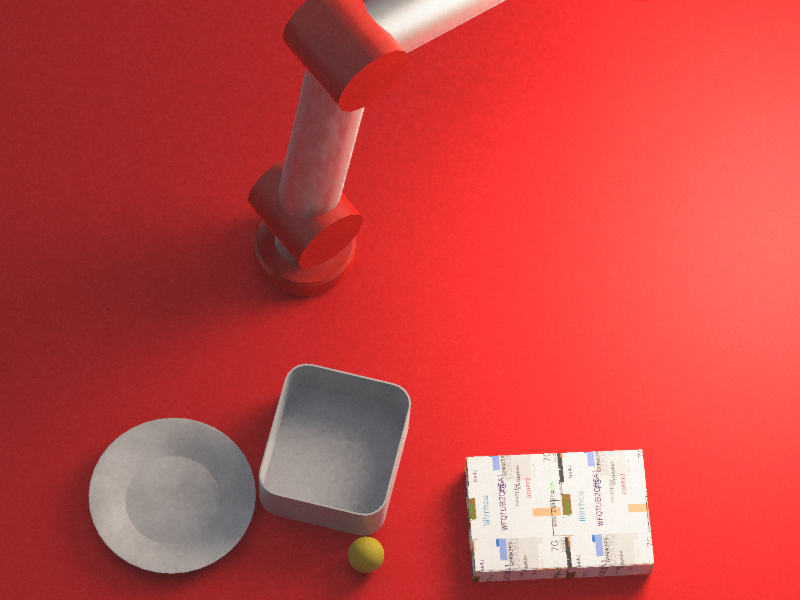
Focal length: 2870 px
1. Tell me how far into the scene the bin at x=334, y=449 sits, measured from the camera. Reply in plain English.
It's roughly 3.47 m from the lens.
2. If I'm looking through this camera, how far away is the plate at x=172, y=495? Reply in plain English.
About 3.44 m.
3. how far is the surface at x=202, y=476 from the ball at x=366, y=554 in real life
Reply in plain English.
0.23 m
